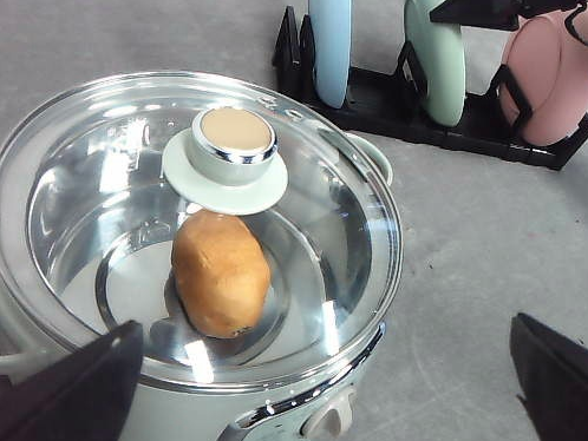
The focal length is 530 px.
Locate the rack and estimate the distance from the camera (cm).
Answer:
(389, 106), 68.9 cm

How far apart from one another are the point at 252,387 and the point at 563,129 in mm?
562

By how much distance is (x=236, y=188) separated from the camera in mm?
295

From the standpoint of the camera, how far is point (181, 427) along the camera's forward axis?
27.9cm

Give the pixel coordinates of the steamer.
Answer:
(191, 262)

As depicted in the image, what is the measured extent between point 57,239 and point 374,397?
261mm

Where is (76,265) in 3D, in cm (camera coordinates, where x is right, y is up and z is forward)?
(-14.7, -3.1, 38.0)

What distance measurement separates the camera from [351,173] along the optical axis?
1.306 feet

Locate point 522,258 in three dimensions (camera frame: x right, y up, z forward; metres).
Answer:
(0.256, -0.043, 0.586)

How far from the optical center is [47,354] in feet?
0.87

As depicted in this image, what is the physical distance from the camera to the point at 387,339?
469mm

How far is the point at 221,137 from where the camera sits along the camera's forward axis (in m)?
0.28

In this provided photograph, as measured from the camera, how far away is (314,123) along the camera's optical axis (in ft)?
1.33

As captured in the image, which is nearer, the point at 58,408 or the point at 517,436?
the point at 58,408

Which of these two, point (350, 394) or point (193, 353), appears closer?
point (350, 394)

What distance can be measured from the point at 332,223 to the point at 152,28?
41.3 cm

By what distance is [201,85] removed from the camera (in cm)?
39.7

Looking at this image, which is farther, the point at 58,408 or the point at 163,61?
the point at 163,61

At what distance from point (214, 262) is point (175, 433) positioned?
0.10 meters
